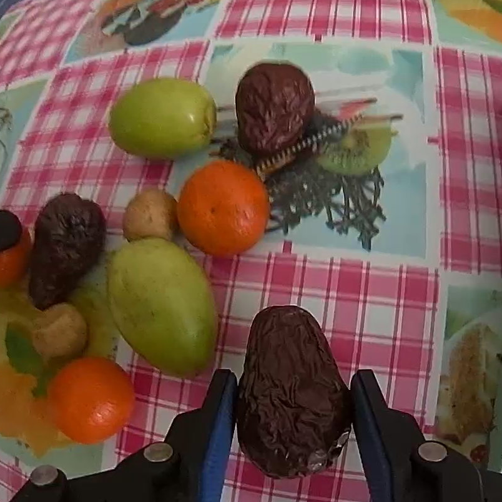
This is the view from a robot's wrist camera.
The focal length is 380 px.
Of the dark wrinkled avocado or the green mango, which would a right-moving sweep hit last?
the dark wrinkled avocado
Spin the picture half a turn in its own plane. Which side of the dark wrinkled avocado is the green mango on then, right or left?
right
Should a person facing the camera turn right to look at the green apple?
yes
